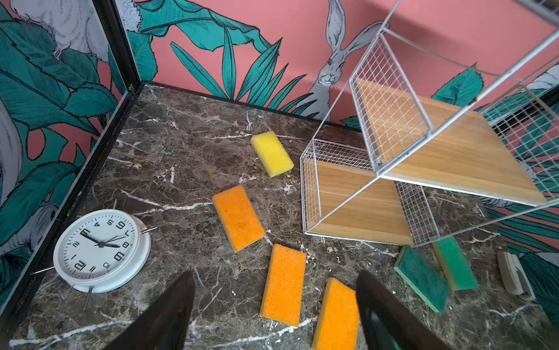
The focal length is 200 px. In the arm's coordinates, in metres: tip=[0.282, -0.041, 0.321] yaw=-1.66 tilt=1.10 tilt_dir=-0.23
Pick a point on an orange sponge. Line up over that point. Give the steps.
Orange sponge: pixel (280, 308)
Going straight down, the gripper lands at: (226, 305)
Gap right in the image ≈ 0.092 m
Gap up in the image ≈ -0.003 m
Image right, in the arm's axes = (cos(yaw), sin(yaw)) = (cos(-1.66), sin(-1.66)) = (-0.089, -0.996)
Image up, in the arm's axes = (-sin(yaw), cos(yaw)) = (0.996, -0.089)
Move = gap right · image right + gap up · image up = 0.092 · (-0.089, -0.996) + (-0.003) · (0.996, -0.089) = (-0.011, -0.091) m
Goal = tip + move = (0.282, -0.041) + (-0.011, -0.091) = (0.271, -0.132) m
Distance to move = √((-0.011)² + (-0.091)²) = 0.092 m
Lined up to begin with (within 0.02 m)? 0.092 ≥ 0.02, so no
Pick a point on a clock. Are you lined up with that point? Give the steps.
Clock: pixel (102, 249)
Going straight down, the gripper lands at: (226, 305)
Gap right in the image ≈ -0.196 m
Gap up in the image ≈ 0.063 m
Image right, in the arm's axes = (cos(yaw), sin(yaw)) = (cos(-1.66), sin(-1.66)) = (-0.089, -0.996)
Image up, in the arm's axes = (-sin(yaw), cos(yaw)) = (0.996, -0.089)
Move = gap right · image right + gap up · image up = -0.196 · (-0.089, -0.996) + 0.063 · (0.996, -0.089) = (0.080, 0.190) m
Goal = tip + move = (0.282, -0.041) + (0.080, 0.190) = (0.362, 0.149) m
Distance to move = √(0.080² + 0.190²) = 0.206 m
Lined up (within 0.02 m)? 0.206 ≥ 0.02, so no
